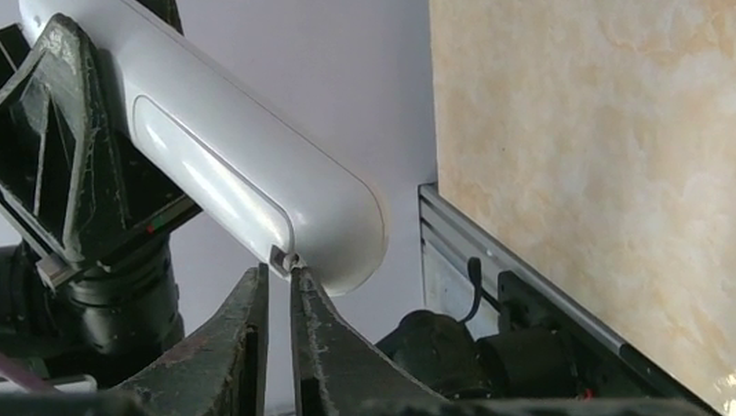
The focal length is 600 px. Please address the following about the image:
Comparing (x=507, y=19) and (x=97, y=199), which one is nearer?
(x=97, y=199)

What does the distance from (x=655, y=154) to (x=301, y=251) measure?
0.284m

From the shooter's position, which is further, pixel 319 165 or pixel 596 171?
pixel 596 171

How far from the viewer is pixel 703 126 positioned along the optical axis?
0.323 meters

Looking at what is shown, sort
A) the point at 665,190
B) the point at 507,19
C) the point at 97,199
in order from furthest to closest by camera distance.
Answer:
the point at 507,19
the point at 665,190
the point at 97,199

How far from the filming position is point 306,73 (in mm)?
653

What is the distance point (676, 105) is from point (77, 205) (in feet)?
1.004

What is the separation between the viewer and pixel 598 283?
437 millimetres

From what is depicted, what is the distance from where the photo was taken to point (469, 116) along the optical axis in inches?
22.81

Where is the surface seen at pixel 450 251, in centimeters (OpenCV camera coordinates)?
(8.8, 4.8, 68.1)

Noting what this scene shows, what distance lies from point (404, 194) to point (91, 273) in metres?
0.525

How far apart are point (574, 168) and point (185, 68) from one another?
34.4 centimetres

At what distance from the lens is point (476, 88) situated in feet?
1.824

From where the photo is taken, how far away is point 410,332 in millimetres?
447

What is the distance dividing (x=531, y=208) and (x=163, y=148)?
0.396 m

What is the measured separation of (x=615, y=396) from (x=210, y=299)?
1.483 feet

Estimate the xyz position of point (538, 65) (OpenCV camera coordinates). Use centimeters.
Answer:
(12.3, -10.5, 45.3)

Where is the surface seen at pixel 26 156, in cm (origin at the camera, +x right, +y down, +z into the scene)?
(-12.6, -1.9, 20.5)

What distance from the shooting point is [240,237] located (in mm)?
155

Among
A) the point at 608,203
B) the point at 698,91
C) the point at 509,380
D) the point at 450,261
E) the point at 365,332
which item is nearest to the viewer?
the point at 698,91

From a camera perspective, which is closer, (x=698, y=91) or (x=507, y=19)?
(x=698, y=91)

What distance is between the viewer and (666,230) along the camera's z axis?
363mm

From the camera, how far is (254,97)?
0.493 ft
